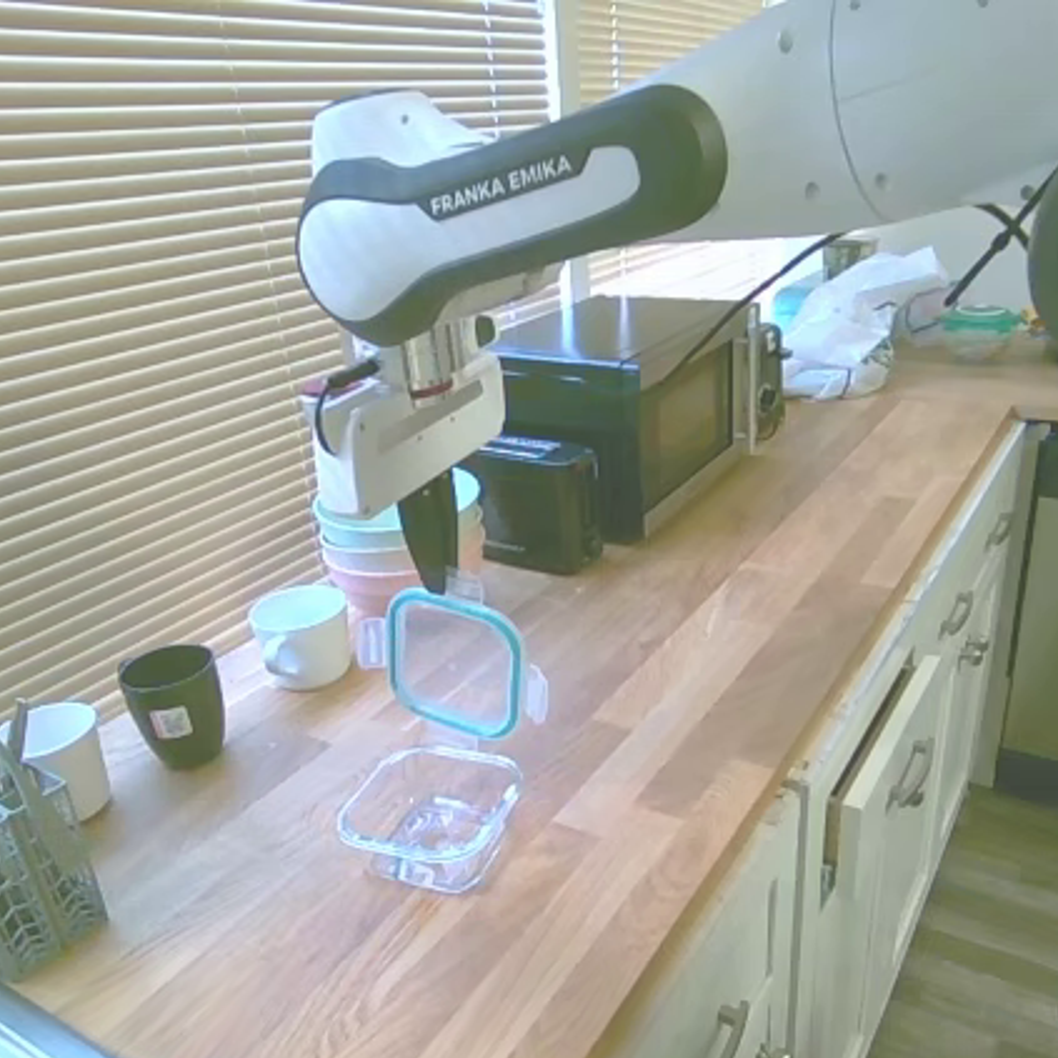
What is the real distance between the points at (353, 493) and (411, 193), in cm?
21.7
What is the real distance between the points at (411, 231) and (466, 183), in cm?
4.1
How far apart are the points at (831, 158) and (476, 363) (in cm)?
36.1
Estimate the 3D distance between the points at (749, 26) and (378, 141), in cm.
26.1
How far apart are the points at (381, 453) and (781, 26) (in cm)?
36.1
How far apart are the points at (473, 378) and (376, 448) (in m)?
0.13
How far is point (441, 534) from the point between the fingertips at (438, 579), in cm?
4.5
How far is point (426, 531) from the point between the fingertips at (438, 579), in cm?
5.4
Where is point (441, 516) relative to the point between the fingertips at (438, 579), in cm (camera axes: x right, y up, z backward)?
0.6, 4.8, 2.9
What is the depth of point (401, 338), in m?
0.55
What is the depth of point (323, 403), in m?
0.63
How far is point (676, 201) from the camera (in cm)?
43.8
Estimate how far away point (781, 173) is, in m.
0.43
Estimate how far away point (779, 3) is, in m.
0.43
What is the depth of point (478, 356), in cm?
73.7
